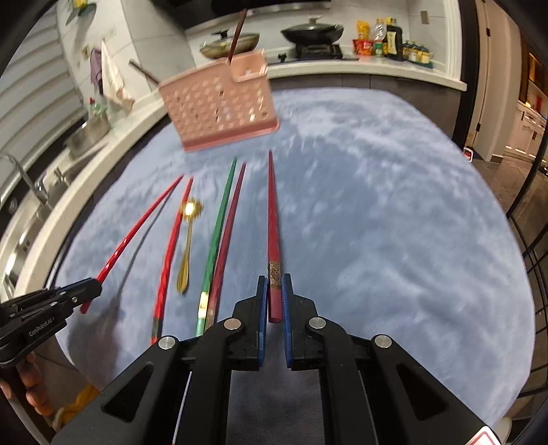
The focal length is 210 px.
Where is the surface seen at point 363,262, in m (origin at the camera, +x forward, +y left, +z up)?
(0.159, -0.071, -0.026)

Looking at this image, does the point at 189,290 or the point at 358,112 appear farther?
the point at 358,112

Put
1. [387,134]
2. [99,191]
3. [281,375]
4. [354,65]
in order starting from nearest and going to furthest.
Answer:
[281,375], [387,134], [99,191], [354,65]

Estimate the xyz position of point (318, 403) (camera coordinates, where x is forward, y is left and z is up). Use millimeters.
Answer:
(102, -28, -113)

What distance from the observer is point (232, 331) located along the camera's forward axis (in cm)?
7.0

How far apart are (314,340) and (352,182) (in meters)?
0.19

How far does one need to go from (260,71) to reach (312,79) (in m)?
0.53

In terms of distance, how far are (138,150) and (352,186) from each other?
63.1 centimetres

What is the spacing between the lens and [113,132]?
1.977 feet

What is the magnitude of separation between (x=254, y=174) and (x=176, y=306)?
0.588 feet

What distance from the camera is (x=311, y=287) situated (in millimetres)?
157

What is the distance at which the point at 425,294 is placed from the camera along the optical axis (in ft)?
0.42

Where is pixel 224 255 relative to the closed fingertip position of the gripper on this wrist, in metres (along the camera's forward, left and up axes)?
(0.061, 0.048, 0.013)

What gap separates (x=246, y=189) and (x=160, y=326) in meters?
0.18

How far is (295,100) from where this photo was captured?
42.6 cm

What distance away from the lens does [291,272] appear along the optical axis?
16.8 centimetres

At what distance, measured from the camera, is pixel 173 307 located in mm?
167

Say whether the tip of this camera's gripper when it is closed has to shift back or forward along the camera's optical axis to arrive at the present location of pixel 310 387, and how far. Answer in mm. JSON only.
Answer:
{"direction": "back", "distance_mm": 19}

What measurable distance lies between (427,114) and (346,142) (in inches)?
33.84

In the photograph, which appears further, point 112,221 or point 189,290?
point 112,221

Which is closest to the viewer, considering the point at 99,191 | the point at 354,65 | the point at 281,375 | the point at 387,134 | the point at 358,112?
the point at 281,375

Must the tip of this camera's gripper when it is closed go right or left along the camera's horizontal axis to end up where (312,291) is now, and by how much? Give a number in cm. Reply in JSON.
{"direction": "right", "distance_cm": 2.7}

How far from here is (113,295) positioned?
0.19 metres

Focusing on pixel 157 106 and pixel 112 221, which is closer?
pixel 112 221

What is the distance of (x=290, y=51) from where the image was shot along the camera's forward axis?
0.96 metres

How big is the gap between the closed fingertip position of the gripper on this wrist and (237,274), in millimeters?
60

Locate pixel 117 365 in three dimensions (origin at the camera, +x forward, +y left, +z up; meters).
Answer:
(0.132, 0.156, -0.134)
